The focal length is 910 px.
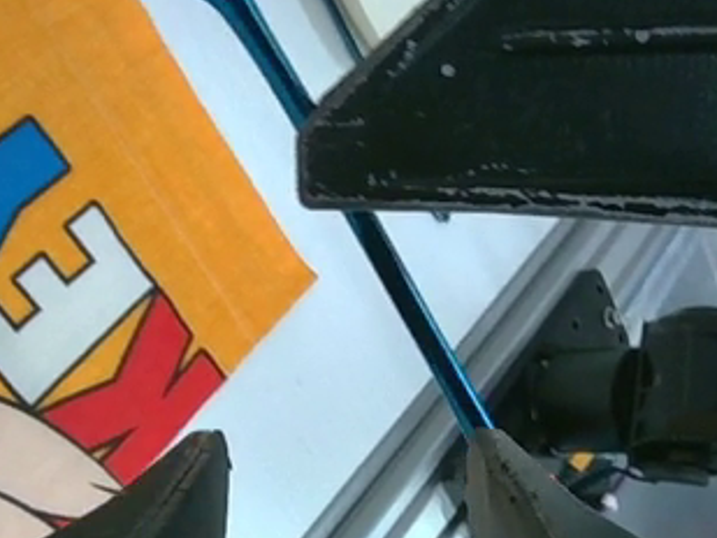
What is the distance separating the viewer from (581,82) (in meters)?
0.129

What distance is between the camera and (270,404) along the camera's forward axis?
409 mm

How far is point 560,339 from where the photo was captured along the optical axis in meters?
0.565

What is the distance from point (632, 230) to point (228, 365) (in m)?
0.373

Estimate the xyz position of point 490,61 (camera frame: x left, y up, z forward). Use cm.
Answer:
(-1.9, 2.9, 13.1)

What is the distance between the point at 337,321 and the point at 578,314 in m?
0.205

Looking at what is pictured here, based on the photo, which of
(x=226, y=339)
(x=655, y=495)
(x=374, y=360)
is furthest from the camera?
(x=655, y=495)

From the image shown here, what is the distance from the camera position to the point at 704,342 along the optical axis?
452 millimetres

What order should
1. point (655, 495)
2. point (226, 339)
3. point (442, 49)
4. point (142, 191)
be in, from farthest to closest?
1. point (655, 495)
2. point (226, 339)
3. point (142, 191)
4. point (442, 49)

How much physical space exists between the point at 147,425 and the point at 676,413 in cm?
25.9

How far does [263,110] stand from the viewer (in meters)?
0.422

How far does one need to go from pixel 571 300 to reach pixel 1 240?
36.8 cm

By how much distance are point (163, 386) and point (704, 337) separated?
0.875 ft

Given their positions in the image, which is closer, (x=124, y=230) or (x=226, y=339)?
(x=124, y=230)

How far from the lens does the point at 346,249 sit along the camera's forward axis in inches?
17.82

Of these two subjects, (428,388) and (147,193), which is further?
(428,388)

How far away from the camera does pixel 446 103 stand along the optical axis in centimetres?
13.3

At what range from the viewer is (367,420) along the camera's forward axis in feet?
1.489

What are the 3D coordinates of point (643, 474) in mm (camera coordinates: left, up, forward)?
(-151, -109, 475)

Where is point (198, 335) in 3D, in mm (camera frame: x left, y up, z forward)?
(68, -28, 383)

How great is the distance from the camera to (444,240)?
50.9cm

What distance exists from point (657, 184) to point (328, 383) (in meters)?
0.322

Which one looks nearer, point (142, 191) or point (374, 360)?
point (142, 191)
